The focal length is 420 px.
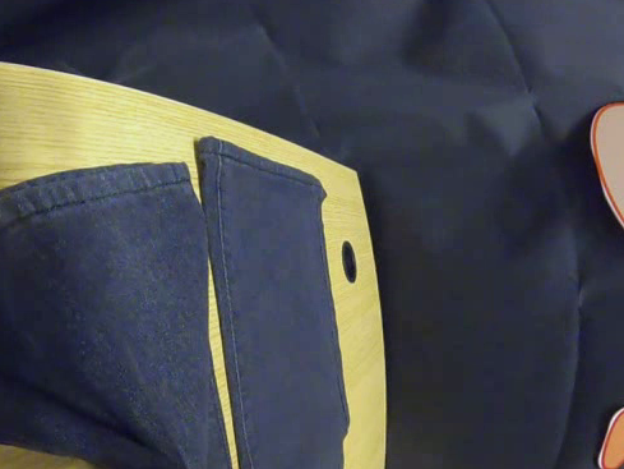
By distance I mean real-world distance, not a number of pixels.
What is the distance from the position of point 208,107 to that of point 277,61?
0.528 feet

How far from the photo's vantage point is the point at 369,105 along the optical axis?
700mm

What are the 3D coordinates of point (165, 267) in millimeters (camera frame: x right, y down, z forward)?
(-77, 19, 205)

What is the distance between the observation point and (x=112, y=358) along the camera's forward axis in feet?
0.50

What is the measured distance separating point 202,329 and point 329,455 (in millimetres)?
286

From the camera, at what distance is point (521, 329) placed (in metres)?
0.59

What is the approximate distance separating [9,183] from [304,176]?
12.37 inches

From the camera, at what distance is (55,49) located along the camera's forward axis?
0.56m

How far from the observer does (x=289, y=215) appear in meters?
0.38

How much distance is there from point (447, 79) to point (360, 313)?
0.47m

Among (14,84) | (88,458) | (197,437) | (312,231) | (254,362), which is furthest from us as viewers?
(312,231)

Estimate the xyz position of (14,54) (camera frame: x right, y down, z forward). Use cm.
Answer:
(-46.4, -39.6, 51.5)

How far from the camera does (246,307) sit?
0.934 feet

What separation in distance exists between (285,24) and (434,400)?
77.3 cm

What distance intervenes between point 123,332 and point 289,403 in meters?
0.21

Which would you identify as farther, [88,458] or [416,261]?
[416,261]

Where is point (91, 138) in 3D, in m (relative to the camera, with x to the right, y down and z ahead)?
(-0.110, -0.062, 0.188)

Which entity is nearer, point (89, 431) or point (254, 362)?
point (89, 431)

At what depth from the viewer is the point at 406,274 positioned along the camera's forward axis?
0.70 meters

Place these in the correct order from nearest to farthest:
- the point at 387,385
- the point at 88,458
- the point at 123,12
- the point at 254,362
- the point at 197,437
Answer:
the point at 88,458, the point at 197,437, the point at 254,362, the point at 123,12, the point at 387,385

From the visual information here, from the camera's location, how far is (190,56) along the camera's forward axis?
2.103 ft

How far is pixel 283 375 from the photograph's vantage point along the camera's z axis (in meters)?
0.32

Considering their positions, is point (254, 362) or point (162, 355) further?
point (254, 362)
